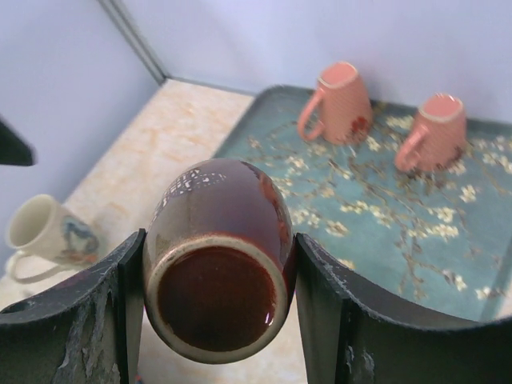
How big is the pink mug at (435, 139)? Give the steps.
Real size ~ 9.9 cm
Opposite edges: (421, 170), (456, 98)
Apparent size = sqrt((456 - 421)**2 + (170 - 98)**2) = 80 px
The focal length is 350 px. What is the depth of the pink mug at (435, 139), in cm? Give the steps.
Depth = focal length * real size / apparent size = 350 * 9.9 / 80 = 43.3 cm
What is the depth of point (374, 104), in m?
0.55
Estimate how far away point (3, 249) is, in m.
0.74
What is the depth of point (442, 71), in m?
0.44
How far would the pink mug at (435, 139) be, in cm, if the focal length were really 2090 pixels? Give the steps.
Depth = focal length * real size / apparent size = 2090 * 9.9 / 80 = 258.6 cm
